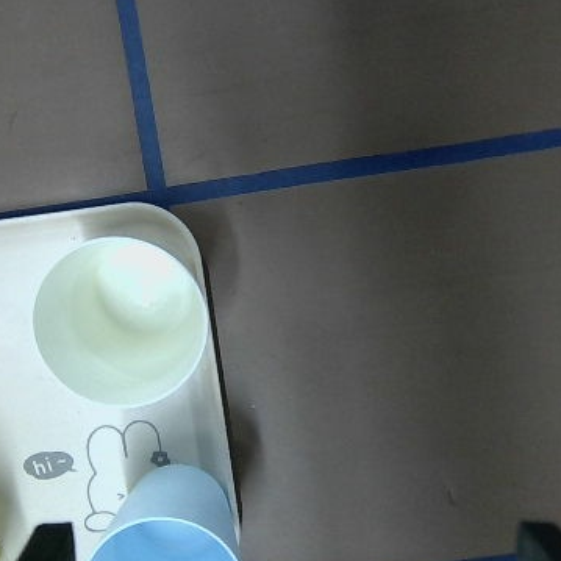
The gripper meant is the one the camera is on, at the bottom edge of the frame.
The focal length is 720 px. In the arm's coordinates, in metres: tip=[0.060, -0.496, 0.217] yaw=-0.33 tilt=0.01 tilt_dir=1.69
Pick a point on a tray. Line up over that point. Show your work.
Tray: at (3, 446)
Spot straight below the gripper: (273, 333)
Gap right in the image ≈ -0.154 m
Gap up in the image ≈ -0.062 m
Image right, in the arm's axes = (cos(yaw), sin(yaw)) = (cos(-0.33), sin(-0.33)) = (0.946, -0.324)
Image up, in the arm's axes = (-sin(yaw), cos(yaw)) = (0.324, 0.946)
Move = gap right * image right + gap up * image up = -0.154 * (0.946, -0.324) + (-0.062) * (0.324, 0.946) = (-0.166, -0.009) m
Target = tip + move = (0.060, -0.496) + (-0.166, -0.009) = (-0.106, -0.505) m
Distance to move = sqrt((-0.166)^2 + (-0.009)^2) = 0.166 m
Lined up to begin with (within 0.02 m)? 0.166 >= 0.02, so no
